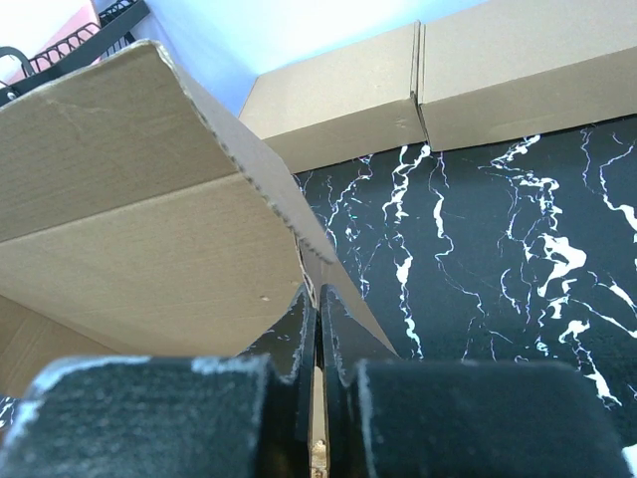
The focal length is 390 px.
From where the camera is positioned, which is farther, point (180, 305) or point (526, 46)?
point (526, 46)

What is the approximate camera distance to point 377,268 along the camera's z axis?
365mm

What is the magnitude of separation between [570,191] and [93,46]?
49.6 centimetres

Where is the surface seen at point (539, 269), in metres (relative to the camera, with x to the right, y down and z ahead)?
(0.168, 0.020, 0.298)

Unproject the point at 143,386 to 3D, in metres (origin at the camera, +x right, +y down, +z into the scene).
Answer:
(-0.015, 0.012, 0.033)

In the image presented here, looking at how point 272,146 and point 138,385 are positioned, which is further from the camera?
point 272,146

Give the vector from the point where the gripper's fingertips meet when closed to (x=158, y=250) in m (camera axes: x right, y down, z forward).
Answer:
(-0.080, -0.016, 0.044)

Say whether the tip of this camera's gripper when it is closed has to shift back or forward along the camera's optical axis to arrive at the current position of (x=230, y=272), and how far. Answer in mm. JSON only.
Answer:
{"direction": "forward", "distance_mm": 47}

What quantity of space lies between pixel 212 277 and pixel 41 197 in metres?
0.083

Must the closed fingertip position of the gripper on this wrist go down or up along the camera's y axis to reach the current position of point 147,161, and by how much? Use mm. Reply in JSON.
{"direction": "up", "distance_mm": 49}

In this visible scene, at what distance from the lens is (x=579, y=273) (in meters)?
0.284

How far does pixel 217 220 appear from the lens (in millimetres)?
168

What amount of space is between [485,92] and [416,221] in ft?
0.454

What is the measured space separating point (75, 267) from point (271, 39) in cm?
48.1

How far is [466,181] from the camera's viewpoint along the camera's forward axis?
1.267ft

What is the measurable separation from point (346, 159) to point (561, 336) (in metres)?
0.310

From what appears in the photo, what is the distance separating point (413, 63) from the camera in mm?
448

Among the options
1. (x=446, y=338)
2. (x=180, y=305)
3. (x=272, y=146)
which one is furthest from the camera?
(x=272, y=146)

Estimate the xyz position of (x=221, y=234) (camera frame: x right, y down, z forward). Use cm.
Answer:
(-4.5, -0.4, 17.5)

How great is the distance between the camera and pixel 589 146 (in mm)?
349

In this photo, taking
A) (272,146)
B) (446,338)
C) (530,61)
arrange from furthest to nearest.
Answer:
(272,146), (530,61), (446,338)

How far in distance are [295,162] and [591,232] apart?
334mm

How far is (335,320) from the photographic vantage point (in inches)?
3.93

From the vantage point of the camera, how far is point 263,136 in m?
0.489

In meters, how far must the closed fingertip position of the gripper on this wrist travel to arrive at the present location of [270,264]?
0.043

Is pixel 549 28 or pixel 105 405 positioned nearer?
pixel 105 405

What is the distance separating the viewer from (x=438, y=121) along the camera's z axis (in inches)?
15.81
